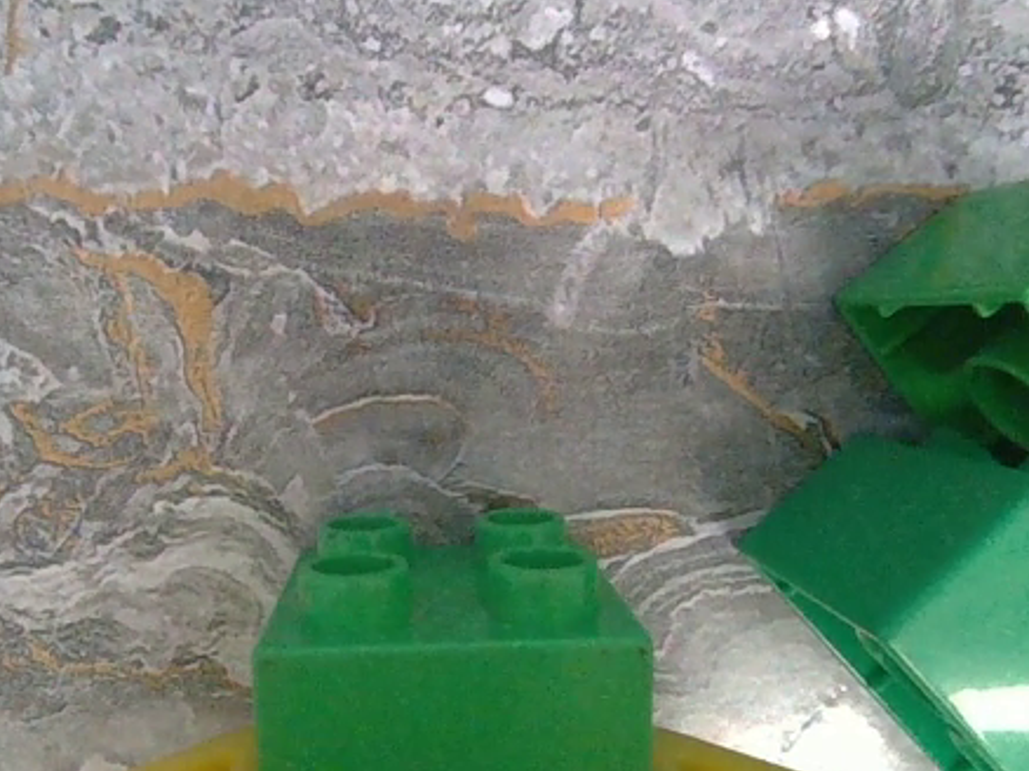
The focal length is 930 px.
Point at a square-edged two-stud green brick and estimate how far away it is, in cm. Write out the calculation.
Pixel: (456, 692)
Edges: (261, 752), (651, 752)
Apparent span = 651 - 261 = 390 px
Actual span ≈ 3.1 cm
Distance from the camera = focal length · actual span / apparent span = 930 · 3.1 / 390 = 7.4 cm
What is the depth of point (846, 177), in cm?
10.1
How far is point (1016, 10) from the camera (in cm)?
10.0
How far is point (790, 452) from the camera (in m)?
0.104
